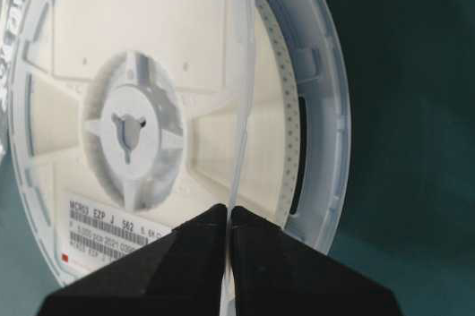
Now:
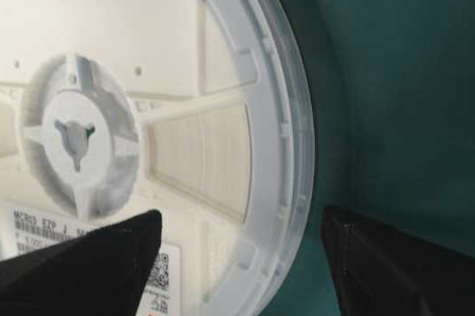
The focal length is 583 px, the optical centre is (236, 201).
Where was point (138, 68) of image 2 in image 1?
[185, 64]
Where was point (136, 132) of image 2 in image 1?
[182, 125]
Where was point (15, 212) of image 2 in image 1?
[71, 202]
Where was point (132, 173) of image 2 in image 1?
[175, 166]
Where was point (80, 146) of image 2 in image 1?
[131, 139]
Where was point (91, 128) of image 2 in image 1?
[143, 122]
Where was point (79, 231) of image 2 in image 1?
[124, 222]
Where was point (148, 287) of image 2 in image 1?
hidden
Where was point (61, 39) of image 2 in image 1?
[124, 38]
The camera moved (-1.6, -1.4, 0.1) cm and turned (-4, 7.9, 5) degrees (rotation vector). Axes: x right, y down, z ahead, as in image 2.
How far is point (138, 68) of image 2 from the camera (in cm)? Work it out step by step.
Match in image 1: (185, 64)
Lens distortion: small
Corrected for the turn = (185, 64) rotated by (4, -7.9, -5) degrees = (87, 25)
Parallax in x = 87 − 138 = -51 px
Pixels from centre = 87 − 236 = -149 px
Depth = (focal length × move right − pixels from centre × move ahead) ÷ parallax = (583 × (-1.6) − (-149) × 0.1) ÷ (-51) = (-932.8 − (-14.9)) ÷ (-51) = -917.9 ÷ (-51) = 18.0 cm
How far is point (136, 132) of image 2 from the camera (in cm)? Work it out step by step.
Match in image 1: (182, 125)
Lens distortion: small
Corrected for the turn = (182, 125) rotated by (4, -7.9, -5) degrees = (90, 90)
Parallax in x = 90 − 136 = -46 px
Pixels from centre = 90 − 236 = -146 px
Depth = (focal length × move right − pixels from centre × move ahead) ÷ parallax = (583 × (-1.6) − (-146) × 0.1) ÷ (-46) = (-932.8 − (-14.6)) ÷ (-46) = -918.2 ÷ (-46) = 20.0 cm
